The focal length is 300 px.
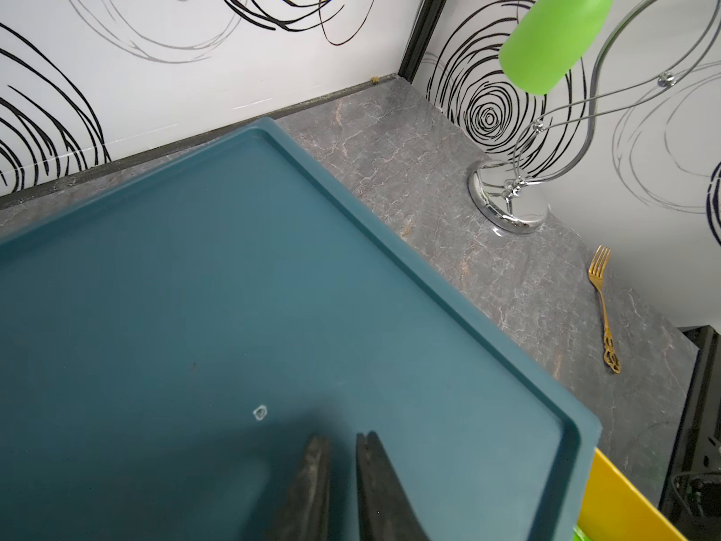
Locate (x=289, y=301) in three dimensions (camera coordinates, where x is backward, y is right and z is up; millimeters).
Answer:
(-118, -28, -12)

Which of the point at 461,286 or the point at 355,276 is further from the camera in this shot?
the point at 461,286

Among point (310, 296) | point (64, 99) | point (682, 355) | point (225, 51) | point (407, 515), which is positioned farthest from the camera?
point (682, 355)

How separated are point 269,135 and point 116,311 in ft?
0.327

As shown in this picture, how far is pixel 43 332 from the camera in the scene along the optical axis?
9.2cm

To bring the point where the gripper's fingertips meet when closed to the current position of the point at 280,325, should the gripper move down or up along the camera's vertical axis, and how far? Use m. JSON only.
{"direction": "up", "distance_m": 0.032}

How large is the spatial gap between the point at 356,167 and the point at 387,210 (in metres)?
0.090

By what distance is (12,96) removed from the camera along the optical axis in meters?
0.288

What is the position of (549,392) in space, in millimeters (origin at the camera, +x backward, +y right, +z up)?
(-118, 71, -43)

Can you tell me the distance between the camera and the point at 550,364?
0.425 metres

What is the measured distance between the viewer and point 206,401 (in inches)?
3.64

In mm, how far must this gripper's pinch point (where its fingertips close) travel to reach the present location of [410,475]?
24

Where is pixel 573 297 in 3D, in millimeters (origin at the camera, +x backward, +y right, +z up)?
(-500, 336, -41)

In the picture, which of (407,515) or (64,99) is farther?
(64,99)

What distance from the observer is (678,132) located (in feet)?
1.591

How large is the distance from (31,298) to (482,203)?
0.553m

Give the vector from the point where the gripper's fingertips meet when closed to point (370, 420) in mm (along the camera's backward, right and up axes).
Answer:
(-9, 9, 3)

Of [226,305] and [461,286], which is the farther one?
[461,286]

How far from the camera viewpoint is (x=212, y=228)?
124 mm

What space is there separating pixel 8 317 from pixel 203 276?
60 mm

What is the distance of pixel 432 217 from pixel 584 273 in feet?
0.919

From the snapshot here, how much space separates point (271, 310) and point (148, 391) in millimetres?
45

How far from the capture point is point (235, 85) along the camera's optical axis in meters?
0.450

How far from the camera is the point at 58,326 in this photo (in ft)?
0.309

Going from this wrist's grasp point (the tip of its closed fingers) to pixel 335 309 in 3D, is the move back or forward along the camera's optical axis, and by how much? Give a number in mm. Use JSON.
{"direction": "forward", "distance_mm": 26}

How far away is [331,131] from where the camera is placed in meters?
0.519

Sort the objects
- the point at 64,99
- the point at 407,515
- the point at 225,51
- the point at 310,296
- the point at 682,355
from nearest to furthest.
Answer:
the point at 407,515 < the point at 310,296 < the point at 64,99 < the point at 225,51 < the point at 682,355
